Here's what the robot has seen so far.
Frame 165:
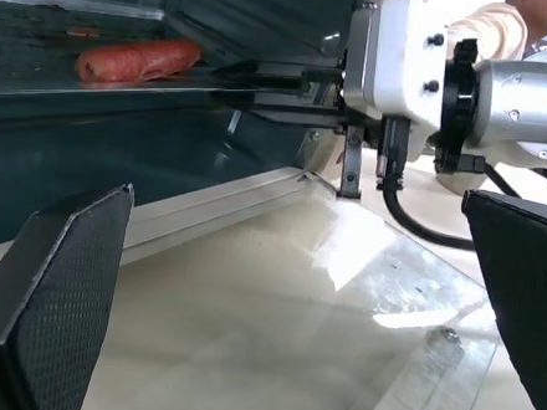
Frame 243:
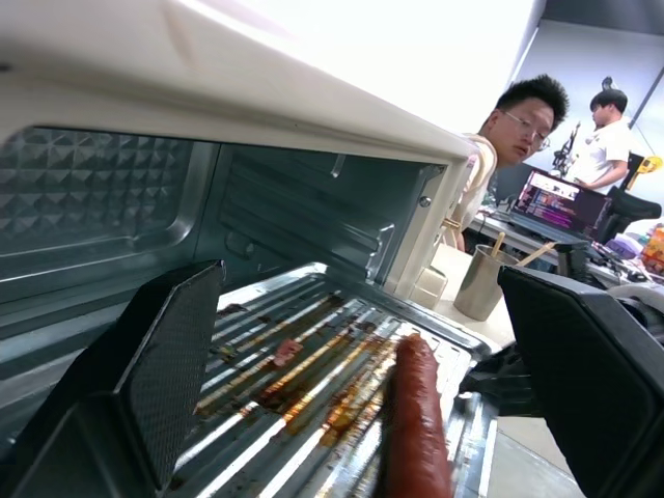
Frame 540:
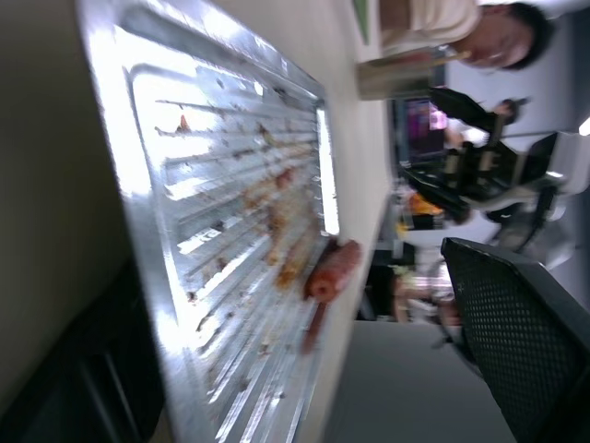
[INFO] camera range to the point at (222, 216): 4.5 inches.
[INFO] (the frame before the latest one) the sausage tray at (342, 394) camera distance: 8.7 inches.
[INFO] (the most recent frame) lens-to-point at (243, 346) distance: 4.7 inches.
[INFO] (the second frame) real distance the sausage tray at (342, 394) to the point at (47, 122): 7.4 inches.
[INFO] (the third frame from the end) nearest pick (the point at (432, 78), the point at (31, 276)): The point at (31, 276).
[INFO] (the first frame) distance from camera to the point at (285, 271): 11.8 inches.
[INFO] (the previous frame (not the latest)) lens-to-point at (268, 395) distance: 8.0 inches.
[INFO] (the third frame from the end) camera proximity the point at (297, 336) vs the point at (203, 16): The point at (297, 336).
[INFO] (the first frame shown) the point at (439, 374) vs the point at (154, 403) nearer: The point at (154, 403).
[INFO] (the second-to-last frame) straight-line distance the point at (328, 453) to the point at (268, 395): 1.6 inches.
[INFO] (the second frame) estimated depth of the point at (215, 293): 3.8 inches.
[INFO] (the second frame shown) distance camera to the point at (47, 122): 2.8 inches.
